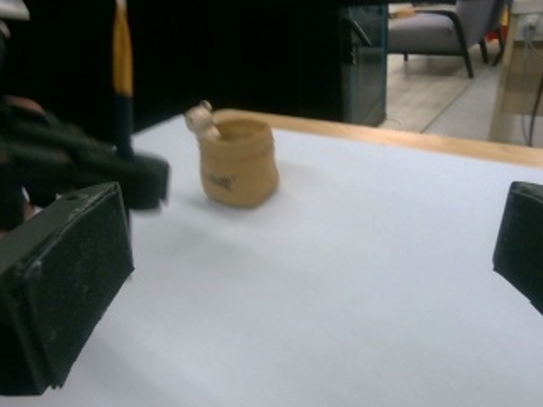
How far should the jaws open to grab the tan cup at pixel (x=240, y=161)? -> 7.7 centimeters
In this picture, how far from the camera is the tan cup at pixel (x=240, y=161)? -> 36.2 centimeters
